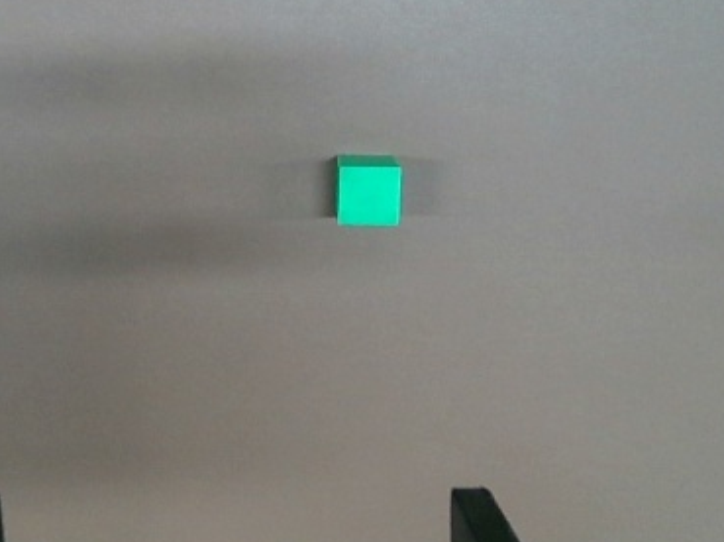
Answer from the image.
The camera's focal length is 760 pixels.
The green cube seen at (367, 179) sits seventeen inches from the camera.
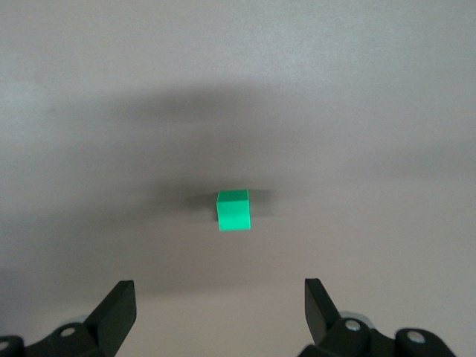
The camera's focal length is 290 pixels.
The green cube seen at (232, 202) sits thirteen inches from the camera.
